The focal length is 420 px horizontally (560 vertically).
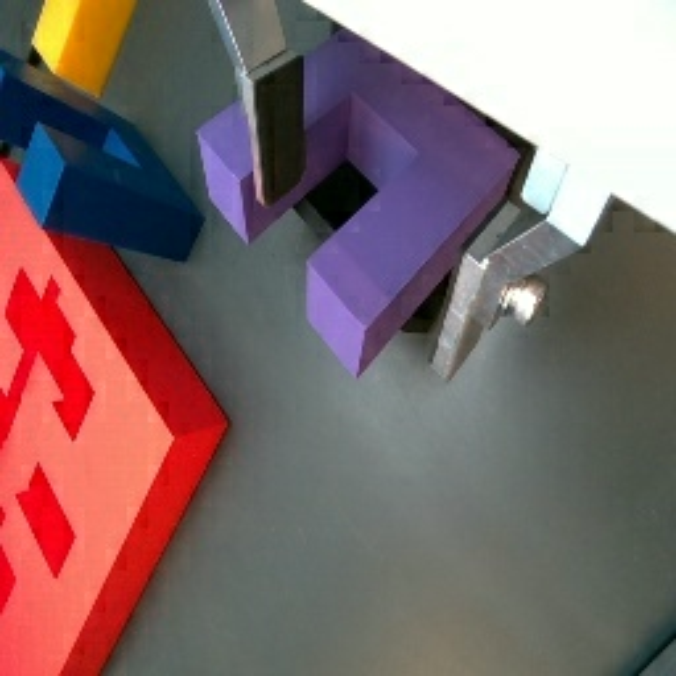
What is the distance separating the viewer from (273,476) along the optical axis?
26.8 cm

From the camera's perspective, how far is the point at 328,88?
0.623 feet

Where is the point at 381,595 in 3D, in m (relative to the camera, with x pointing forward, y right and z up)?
(0.238, 0.030, -0.110)

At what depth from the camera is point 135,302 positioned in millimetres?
301

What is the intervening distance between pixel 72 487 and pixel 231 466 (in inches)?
4.09

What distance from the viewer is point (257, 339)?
274mm

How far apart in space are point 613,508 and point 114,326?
0.290 m

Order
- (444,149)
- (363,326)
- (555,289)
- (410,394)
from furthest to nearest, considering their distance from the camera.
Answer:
(410,394)
(555,289)
(444,149)
(363,326)

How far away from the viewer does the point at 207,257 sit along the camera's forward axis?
29.2 cm

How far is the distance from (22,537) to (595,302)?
0.381 meters

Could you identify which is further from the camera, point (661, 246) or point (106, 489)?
point (106, 489)

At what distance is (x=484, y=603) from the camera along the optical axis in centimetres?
21.4

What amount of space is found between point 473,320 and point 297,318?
152 millimetres

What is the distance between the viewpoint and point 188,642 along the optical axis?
29.8 centimetres

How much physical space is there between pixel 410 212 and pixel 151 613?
0.976 feet

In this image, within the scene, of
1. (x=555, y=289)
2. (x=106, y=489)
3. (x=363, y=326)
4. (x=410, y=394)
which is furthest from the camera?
(x=106, y=489)

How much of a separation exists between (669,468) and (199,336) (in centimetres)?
27.3

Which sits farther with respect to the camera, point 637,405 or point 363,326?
point 637,405

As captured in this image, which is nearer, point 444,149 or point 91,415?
point 444,149

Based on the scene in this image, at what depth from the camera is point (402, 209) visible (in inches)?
6.48

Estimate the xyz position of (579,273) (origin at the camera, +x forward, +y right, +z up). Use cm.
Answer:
(19.7, 12.0, 2.4)

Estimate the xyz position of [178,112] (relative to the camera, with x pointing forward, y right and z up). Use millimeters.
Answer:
(303, -112, 127)

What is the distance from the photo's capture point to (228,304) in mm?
284
